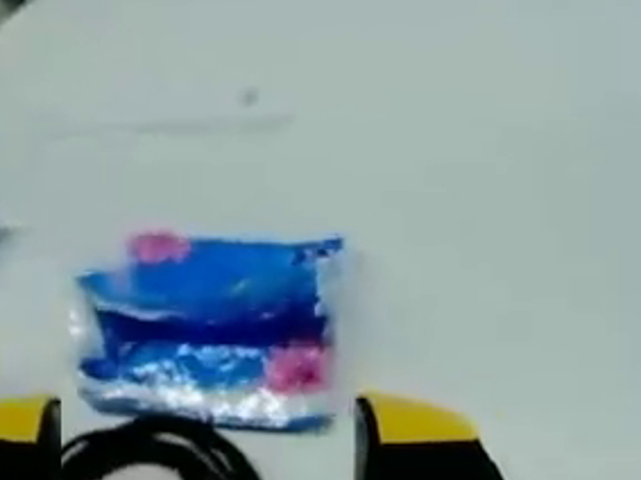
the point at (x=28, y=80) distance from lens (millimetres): 522
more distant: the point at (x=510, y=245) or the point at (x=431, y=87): point at (x=431, y=87)
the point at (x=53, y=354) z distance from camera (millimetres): 243
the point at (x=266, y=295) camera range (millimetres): 225
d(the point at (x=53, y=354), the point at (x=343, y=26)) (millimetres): 401
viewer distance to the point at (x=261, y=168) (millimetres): 327
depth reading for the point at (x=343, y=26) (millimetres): 458
